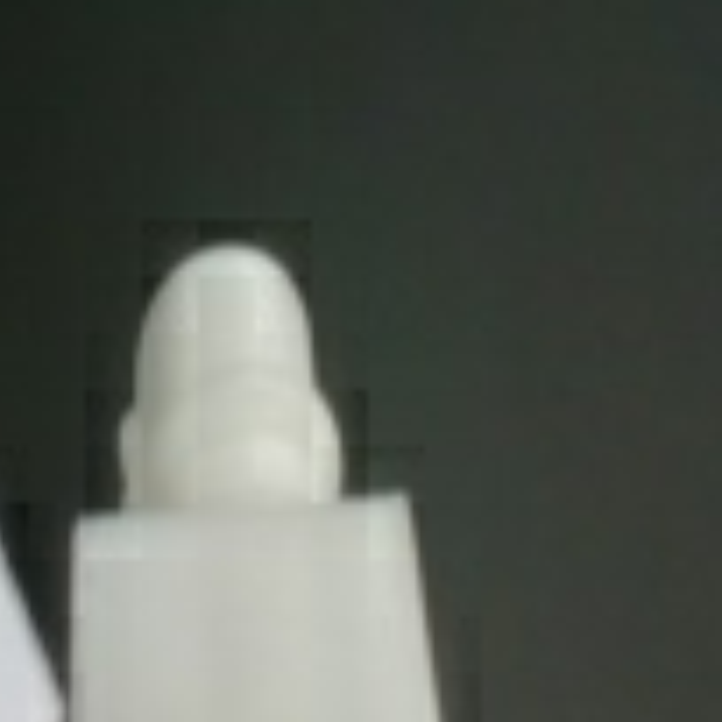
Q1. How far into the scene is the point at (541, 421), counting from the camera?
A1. It's about 265 millimeters away.

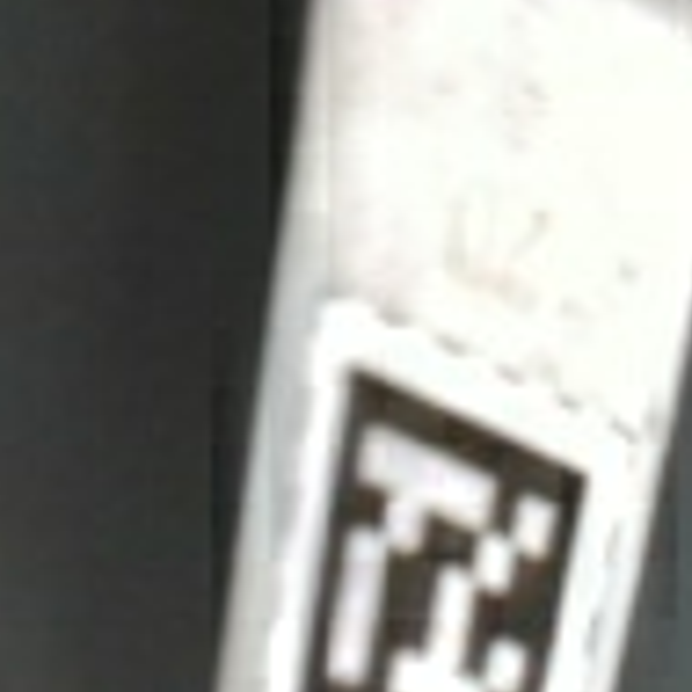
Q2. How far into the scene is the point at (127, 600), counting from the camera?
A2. It's about 121 millimeters away.

